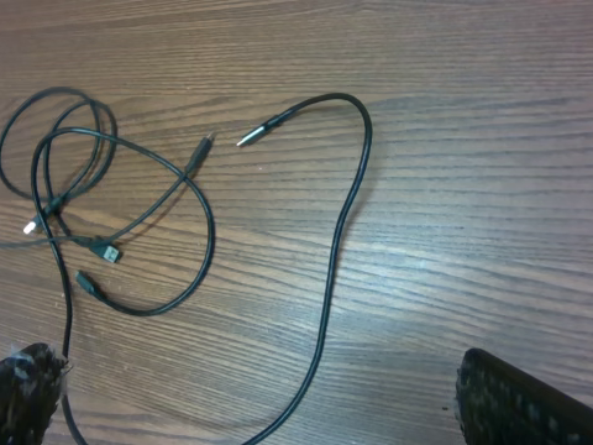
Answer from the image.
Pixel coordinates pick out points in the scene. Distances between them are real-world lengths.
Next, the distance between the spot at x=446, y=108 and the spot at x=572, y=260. 5.4 in
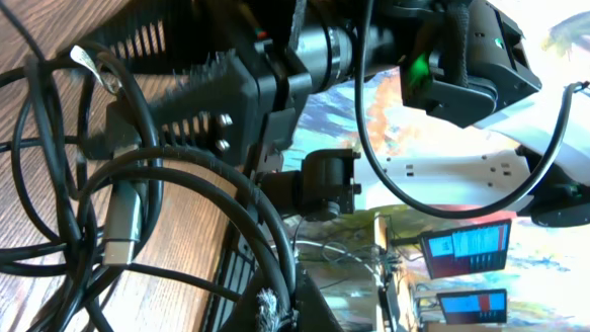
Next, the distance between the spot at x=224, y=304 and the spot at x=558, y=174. 15.6 in
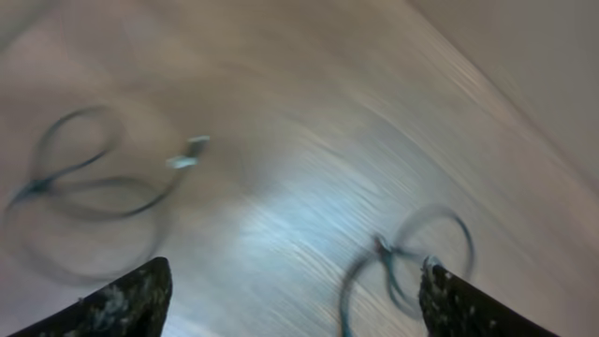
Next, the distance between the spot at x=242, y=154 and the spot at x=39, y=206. 9.6 in
